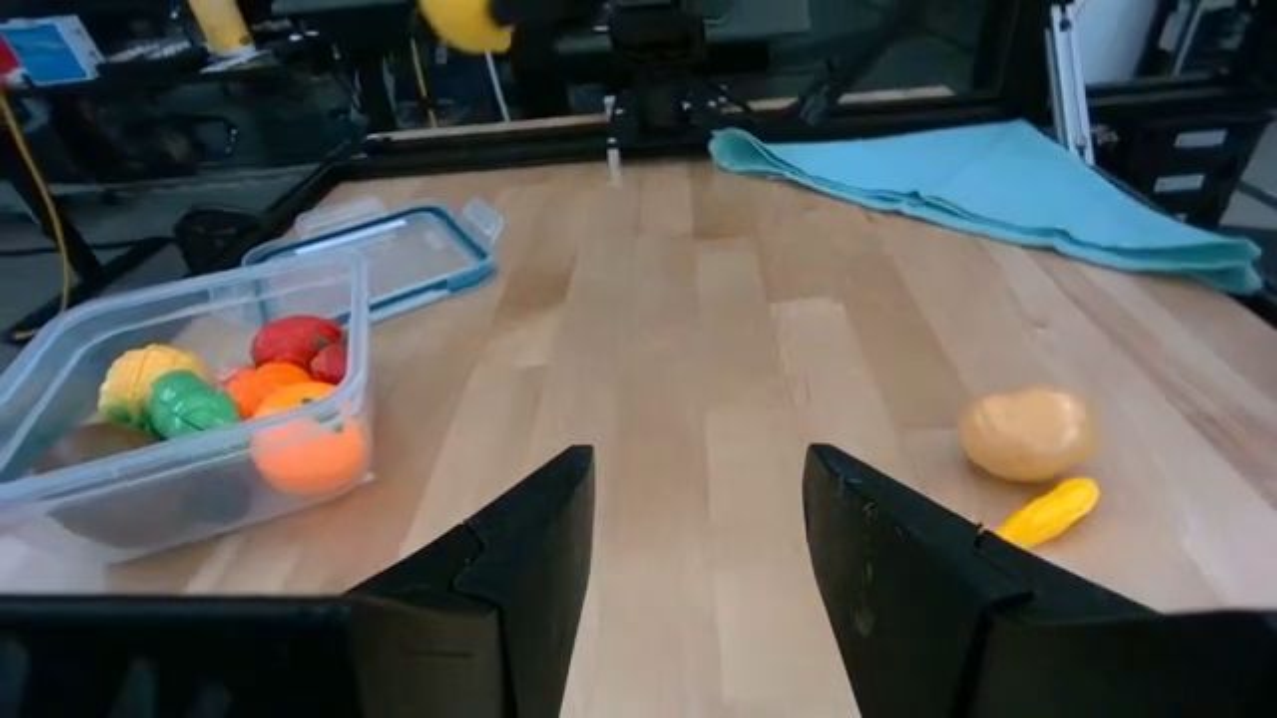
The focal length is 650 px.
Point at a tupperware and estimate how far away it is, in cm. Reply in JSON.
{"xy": [156, 497], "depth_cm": 27.0}
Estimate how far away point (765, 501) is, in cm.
29.3
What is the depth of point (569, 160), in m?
0.69
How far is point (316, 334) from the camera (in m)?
0.37
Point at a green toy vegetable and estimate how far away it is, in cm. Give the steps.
Pixel: (192, 407)
Endpoints: (150, 410), (226, 393)
Apparent size = √((226 - 150)² + (410 - 393)²) = 78 px
Physical size ≈ 3.7 cm
Distance from the camera = focal length · physical size / apparent size = 650 · 3.7 / 78 = 30.8 cm
